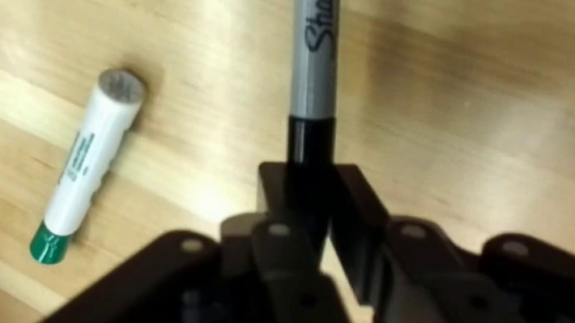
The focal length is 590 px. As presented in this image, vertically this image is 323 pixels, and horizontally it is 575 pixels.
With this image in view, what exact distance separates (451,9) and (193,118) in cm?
9.6

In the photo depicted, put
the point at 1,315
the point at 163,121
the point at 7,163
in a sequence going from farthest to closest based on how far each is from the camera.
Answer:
the point at 1,315, the point at 7,163, the point at 163,121

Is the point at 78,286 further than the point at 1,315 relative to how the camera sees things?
No

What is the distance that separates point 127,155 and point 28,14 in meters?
0.068

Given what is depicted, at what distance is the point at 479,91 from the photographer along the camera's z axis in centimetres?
17.4

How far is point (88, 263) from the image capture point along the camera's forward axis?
28.8cm

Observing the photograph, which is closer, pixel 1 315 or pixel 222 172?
pixel 222 172

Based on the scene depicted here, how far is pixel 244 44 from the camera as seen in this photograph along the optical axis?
0.192 meters

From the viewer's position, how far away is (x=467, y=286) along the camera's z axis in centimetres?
10.6

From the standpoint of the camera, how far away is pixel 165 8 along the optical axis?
0.638 ft

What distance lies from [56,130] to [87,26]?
2.26 inches

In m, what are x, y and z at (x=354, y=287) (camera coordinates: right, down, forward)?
(0.016, 0.032, 0.155)

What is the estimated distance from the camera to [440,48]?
17.1 centimetres

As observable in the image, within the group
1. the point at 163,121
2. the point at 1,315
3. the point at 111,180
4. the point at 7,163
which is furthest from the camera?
the point at 1,315

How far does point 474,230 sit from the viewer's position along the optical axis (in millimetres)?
199

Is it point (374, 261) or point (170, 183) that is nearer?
point (374, 261)

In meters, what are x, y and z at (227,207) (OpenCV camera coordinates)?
(-0.024, 0.018, 0.233)

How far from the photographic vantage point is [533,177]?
7.21 inches

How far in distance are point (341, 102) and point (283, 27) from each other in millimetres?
30

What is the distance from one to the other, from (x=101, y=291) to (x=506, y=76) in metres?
0.122

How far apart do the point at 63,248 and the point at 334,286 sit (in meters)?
0.203

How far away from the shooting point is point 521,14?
0.160 m

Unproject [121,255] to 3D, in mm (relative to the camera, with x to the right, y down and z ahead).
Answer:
(-79, 45, 275)
